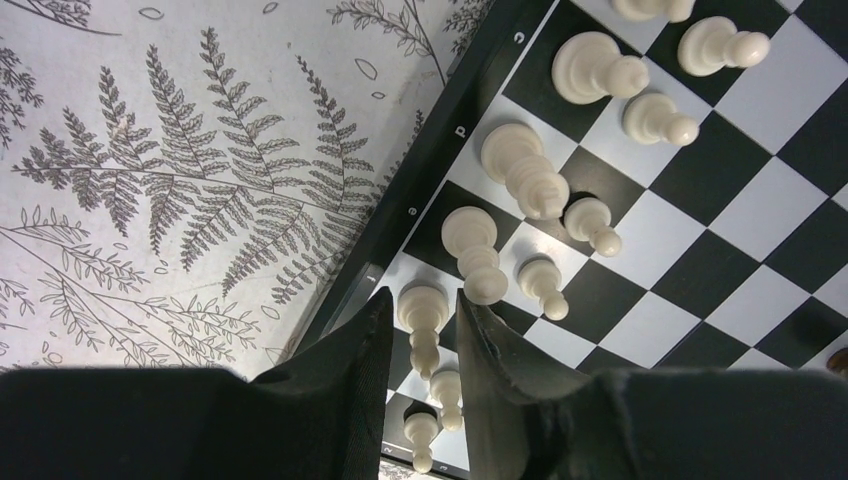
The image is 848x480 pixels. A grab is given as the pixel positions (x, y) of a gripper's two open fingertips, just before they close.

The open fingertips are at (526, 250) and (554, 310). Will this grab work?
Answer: Yes

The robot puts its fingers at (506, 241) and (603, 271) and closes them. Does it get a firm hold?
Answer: No

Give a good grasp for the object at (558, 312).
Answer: [[540, 317], [544, 243]]

